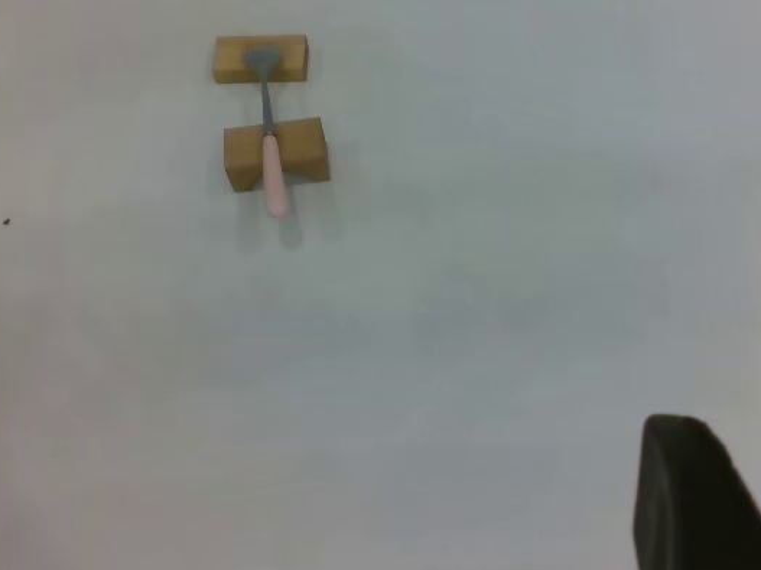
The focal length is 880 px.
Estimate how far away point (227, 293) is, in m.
0.504
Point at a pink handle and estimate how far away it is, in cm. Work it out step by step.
Position in the image: (275, 185)
Edge pixels: (265, 136), (280, 217)
Span in pixels = sqrt((280 - 265)^2 + (217 - 136)^2) = 82 px
True span: about 5.1 cm
Depth = focal length * true span / span in pixels = 880 * 5.1 / 82 = 54.7 cm
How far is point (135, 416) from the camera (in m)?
0.469
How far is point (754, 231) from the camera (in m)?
0.523
